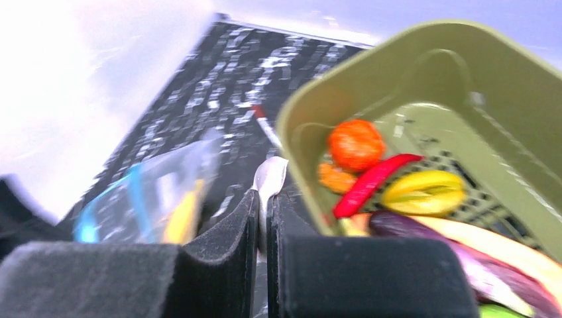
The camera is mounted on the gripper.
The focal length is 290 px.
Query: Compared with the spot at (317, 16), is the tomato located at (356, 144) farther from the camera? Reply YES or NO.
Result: NO
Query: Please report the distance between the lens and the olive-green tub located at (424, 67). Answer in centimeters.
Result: 39.8 centimeters
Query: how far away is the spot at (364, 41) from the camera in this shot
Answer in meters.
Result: 0.575 meters
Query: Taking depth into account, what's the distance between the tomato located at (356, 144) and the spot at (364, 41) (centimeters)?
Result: 28.9 centimeters
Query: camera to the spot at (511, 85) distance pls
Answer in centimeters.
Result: 33.0 centimeters
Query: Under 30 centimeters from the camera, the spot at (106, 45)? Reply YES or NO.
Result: NO
